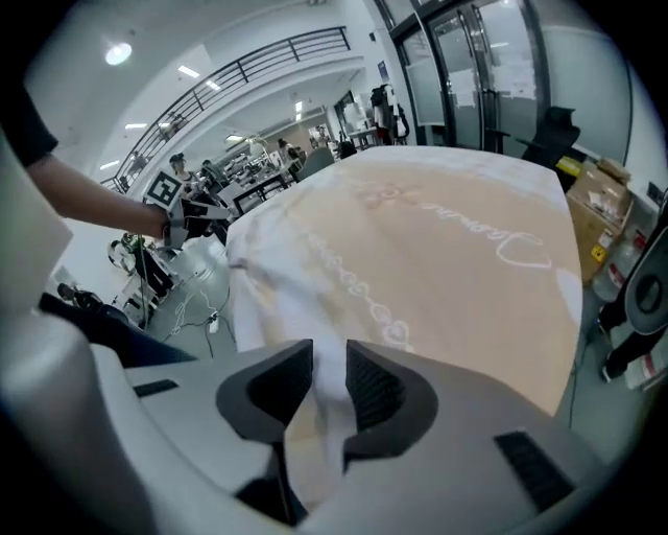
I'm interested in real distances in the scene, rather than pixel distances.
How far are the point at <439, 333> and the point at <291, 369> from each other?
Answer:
11.9 centimeters
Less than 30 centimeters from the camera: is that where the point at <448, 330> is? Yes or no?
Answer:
Yes
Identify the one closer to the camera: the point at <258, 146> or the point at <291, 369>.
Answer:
The point at <291, 369>
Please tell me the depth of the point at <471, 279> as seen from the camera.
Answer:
12.9 centimeters
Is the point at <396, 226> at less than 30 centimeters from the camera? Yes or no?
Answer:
Yes
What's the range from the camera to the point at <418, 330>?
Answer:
12.0 centimeters
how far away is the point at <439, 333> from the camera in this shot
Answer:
11.1 centimeters
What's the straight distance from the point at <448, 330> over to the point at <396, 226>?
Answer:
15.6 centimeters
